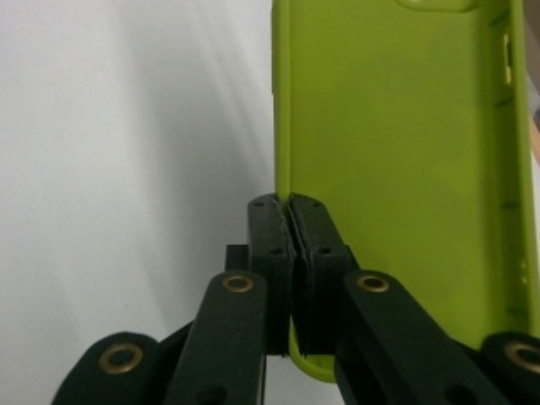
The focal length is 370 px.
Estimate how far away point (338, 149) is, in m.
0.101
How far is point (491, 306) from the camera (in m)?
0.099
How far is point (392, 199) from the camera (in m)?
0.101
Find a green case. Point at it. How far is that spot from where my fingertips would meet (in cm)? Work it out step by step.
Where the fingertips would meet: pixel (279, 230), depth: about 11.2 cm
Green case: pixel (402, 86), depth: about 10.3 cm
Ahead = object depth - fingertip depth = 10.3 - 11.2 = -0.9 cm
Right of the fingertips: about 3.4 cm
Down from the fingertips: about -4.1 cm
Total distance = sqrt(ahead^2 + right^2 + down^2) = sqrt((-0.9)^2 + 3.4^2 + (-4.1)^2) = 5.4 cm
